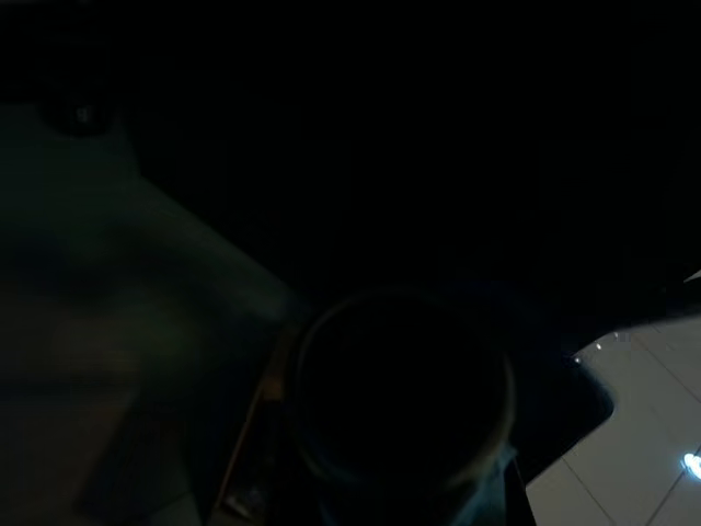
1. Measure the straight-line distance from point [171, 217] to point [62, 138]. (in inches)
11.1 in
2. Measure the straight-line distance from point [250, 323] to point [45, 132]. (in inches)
23.0 in
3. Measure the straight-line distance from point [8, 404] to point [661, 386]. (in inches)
50.9 in
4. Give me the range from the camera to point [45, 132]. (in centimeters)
89.4 cm
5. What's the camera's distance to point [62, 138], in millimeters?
901 mm
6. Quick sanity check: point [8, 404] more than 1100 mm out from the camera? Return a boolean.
false
